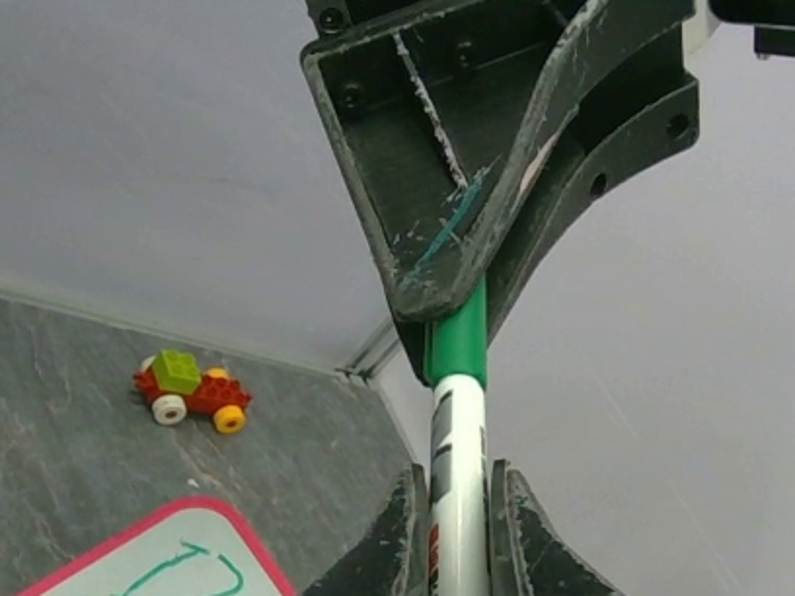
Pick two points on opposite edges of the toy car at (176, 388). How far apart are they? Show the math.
Physical size ≈ 10.7 cm
Edges: (134, 382), (250, 399)
Apparent size = √((250 - 134)² + (399 - 382)²) = 117 px
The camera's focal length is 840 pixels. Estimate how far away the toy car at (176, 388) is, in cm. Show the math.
Depth = focal length × physical size / apparent size = 840 × 10.7 / 117 = 76.8 cm
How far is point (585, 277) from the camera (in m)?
0.931
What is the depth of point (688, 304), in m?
0.848
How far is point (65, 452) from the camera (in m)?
0.647
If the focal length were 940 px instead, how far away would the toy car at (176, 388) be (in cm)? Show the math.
Depth = focal length × physical size / apparent size = 940 × 10.7 / 117 = 86.0 cm
